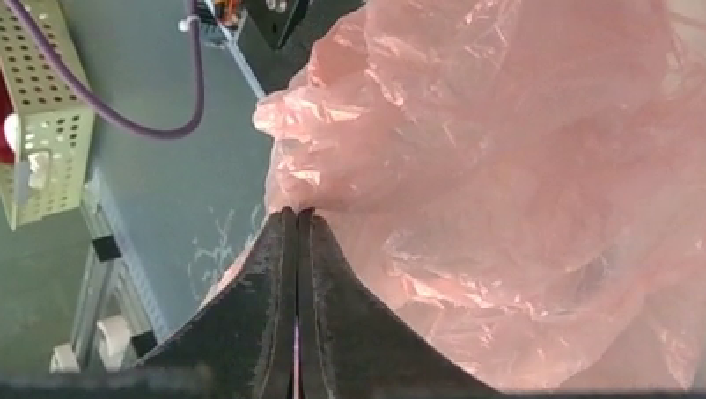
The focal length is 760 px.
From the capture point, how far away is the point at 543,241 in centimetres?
16.7

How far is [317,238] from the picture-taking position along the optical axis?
0.403 feet

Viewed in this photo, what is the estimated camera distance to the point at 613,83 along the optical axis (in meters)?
0.174

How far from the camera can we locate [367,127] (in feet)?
0.498

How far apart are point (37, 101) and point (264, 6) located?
37.6cm

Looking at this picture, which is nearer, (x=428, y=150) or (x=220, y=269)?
(x=428, y=150)

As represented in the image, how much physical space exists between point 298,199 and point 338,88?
0.024 m

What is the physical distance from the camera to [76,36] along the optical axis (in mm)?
799

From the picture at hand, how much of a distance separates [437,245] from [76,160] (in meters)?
0.740

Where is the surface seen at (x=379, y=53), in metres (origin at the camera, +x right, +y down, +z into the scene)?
(0.005, -0.030, 0.156)

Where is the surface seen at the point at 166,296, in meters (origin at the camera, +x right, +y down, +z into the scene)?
(-0.181, 0.093, 0.734)

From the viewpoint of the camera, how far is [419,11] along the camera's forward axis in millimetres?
159

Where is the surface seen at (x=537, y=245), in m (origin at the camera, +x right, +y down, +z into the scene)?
(0.039, 0.009, 0.166)

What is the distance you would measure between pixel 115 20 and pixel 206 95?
0.635 ft

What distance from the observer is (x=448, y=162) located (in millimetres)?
157

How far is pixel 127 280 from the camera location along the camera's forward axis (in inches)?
32.25

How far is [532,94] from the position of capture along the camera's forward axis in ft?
0.537

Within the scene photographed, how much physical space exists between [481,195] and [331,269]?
6.3 centimetres

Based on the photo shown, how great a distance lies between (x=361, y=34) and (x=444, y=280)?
0.054 metres

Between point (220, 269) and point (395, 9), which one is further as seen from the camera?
point (220, 269)
